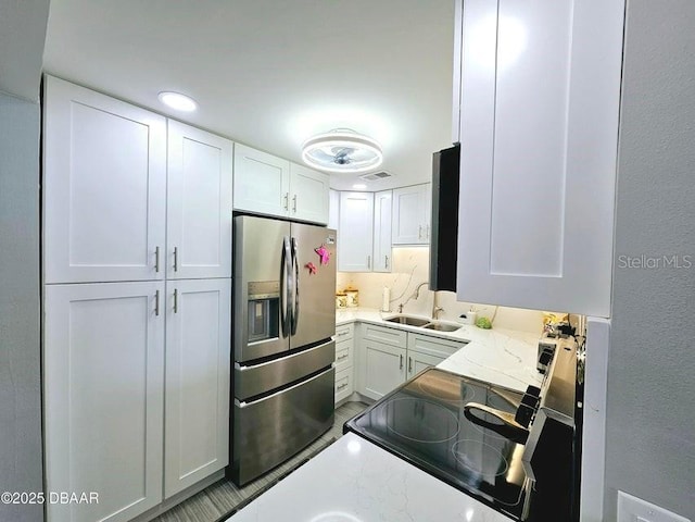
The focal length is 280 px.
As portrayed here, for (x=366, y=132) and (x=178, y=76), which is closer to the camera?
(x=178, y=76)

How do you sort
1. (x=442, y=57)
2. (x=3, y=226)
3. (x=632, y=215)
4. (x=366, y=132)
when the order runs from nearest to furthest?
(x=632, y=215) < (x=3, y=226) < (x=442, y=57) < (x=366, y=132)

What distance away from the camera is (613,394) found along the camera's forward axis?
48 cm

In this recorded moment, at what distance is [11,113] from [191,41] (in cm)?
58

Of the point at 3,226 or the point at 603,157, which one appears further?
the point at 3,226

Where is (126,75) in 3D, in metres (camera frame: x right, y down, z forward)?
(-0.96, -0.80, 1.20)

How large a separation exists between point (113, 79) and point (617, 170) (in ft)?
5.90

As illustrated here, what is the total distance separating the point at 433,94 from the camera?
51.1 inches

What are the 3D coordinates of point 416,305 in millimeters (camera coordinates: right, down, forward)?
(795, 507, 3189)

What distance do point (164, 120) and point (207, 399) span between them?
5.49ft

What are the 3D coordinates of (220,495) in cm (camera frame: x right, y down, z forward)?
(-80, 149, 176)

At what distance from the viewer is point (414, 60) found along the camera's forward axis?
1083 millimetres

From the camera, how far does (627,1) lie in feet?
1.45

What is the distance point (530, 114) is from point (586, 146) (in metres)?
0.12

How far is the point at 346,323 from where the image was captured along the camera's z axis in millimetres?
2811

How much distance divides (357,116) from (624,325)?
57.4 inches

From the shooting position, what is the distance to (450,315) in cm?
296

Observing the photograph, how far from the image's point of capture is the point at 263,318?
1961mm

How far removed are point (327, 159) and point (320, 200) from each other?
2.06 ft

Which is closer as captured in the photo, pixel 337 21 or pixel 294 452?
pixel 337 21

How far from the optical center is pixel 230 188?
1838 mm

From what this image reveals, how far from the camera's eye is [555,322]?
6.81 feet

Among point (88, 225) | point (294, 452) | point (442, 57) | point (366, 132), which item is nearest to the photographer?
point (442, 57)
